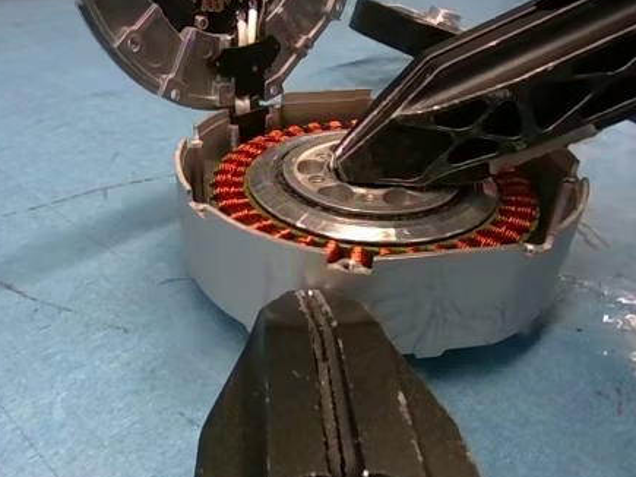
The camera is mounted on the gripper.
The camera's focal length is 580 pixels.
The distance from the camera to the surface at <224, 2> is 15.2 cm.
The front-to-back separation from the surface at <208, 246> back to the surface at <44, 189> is 6.3 cm.
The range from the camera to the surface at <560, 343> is 14.2 cm.
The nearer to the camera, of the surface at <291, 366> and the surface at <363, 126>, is the surface at <291, 366>.
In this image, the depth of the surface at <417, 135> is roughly 12.7 cm.
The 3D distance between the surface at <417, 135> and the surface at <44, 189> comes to 12.6 cm.
